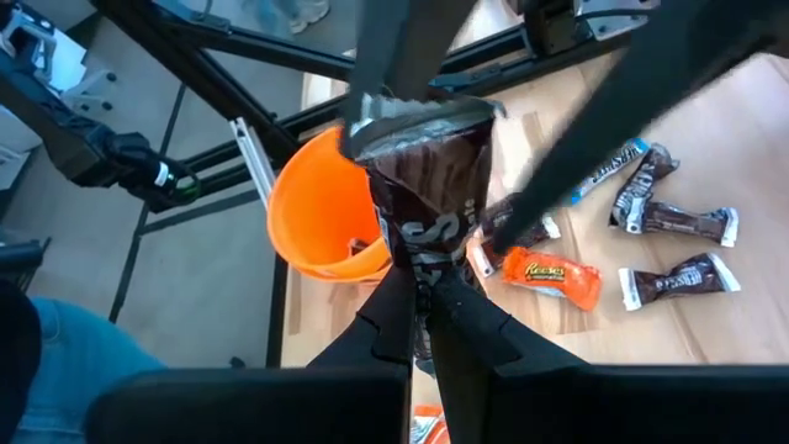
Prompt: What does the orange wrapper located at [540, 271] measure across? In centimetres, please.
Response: 3.3 centimeters

